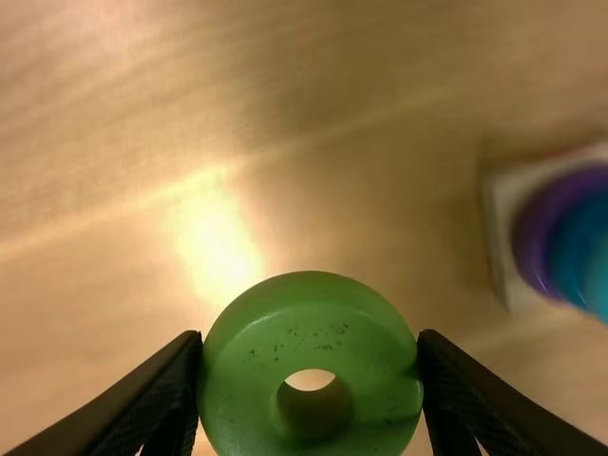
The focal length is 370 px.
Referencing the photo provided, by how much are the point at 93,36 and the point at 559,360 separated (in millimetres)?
337

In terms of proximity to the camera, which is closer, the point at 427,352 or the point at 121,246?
the point at 427,352

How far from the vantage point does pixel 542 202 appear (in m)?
0.185

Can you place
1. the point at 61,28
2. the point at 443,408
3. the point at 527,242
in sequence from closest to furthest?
the point at 443,408 → the point at 61,28 → the point at 527,242

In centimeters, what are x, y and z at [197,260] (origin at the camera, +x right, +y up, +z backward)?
(-6.1, -1.9, -20.7)

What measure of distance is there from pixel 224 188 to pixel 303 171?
4.2cm

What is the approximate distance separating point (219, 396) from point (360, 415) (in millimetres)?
31

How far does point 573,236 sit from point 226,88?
176mm

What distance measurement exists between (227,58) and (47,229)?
5.09 inches

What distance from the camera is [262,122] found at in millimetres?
186

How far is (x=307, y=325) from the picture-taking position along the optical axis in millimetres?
76

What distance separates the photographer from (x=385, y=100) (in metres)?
0.188

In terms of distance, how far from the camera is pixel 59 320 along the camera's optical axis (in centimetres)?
21.0

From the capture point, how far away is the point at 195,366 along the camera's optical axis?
8.4 cm

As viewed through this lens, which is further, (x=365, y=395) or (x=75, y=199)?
(x=75, y=199)

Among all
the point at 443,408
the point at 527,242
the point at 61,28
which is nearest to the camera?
the point at 443,408

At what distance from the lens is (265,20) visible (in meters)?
0.171

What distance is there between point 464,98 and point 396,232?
7.9cm

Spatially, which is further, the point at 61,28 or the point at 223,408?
the point at 61,28

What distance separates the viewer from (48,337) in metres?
0.213

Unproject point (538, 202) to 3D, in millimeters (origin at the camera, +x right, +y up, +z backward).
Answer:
(117, 12, -187)

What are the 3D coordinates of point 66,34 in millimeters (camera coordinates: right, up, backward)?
(-108, 87, -166)

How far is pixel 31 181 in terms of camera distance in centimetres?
18.5
